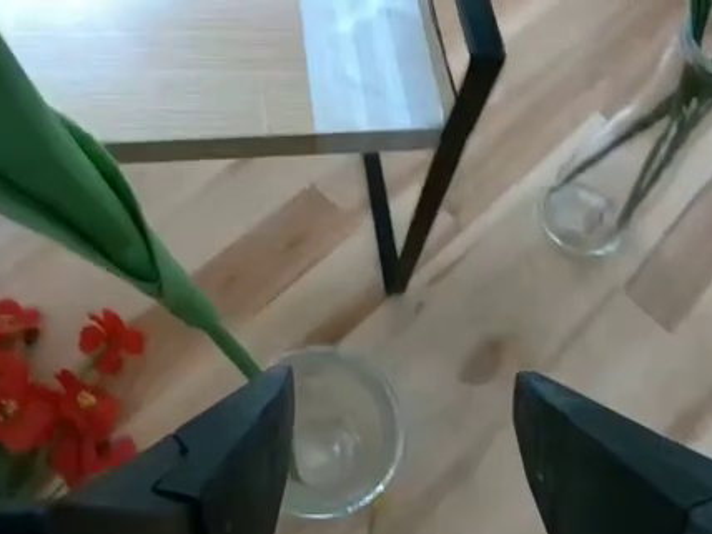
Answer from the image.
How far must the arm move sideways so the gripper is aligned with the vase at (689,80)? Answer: Just about 12.9 cm to the right.
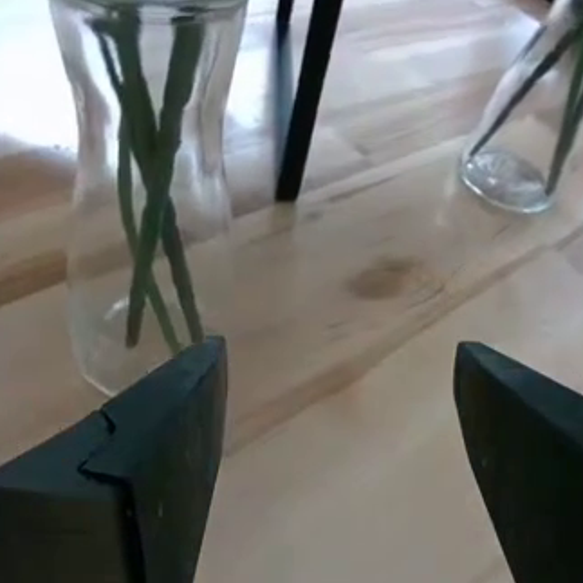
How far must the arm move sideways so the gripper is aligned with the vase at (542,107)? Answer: Just about 11.9 cm to the right.
